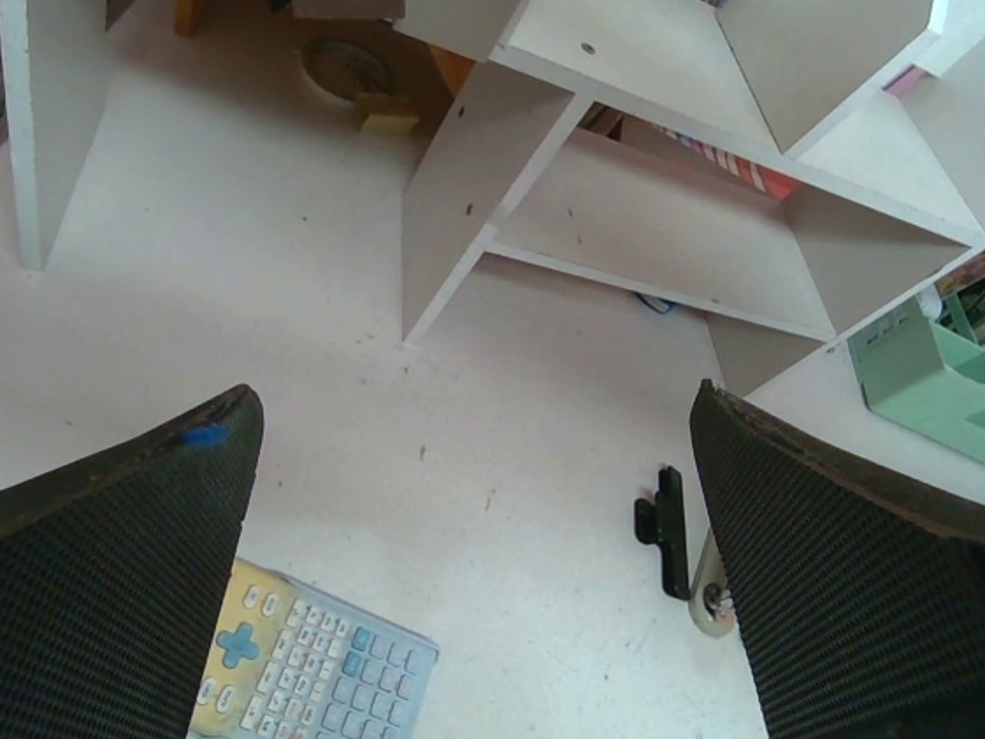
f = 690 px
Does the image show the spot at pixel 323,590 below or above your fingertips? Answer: Below
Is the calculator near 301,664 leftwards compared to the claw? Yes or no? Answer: Yes
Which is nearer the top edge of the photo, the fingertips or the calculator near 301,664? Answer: The fingertips
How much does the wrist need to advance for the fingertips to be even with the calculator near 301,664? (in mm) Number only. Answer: 6
